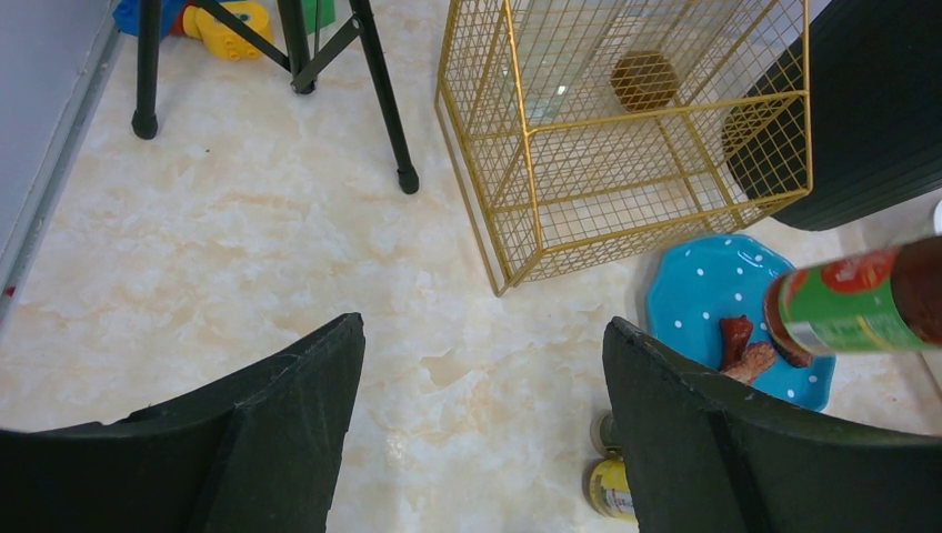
The basket at pixel (587,143) stays where it is. Does the bottle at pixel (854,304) need to be moved left or right to reach it? Answer: Left.
Does the blue plate at pixel (718,272) fall outside a 100 cm radius around the gripper's fingertips? Reply YES or NO. Answer: NO.
would the bottle travel farther from the camera or closer to it on its way to the basket at pixel (587,143)? Answer: Farther.
Should the bottle go down or up in the frame in order to reach the basket at pixel (587,143)? Answer: Up.
